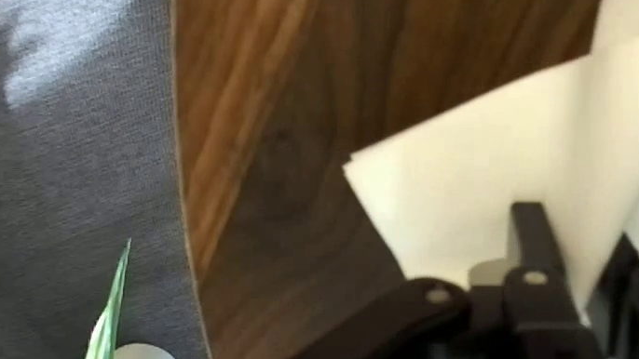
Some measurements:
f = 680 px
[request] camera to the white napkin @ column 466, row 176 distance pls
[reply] 16.0 cm
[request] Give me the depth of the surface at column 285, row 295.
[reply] 18.0 cm
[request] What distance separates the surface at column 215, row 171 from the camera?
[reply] 16.9 cm
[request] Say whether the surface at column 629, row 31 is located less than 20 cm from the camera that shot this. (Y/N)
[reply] Y
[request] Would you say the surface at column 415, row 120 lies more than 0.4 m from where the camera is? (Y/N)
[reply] N
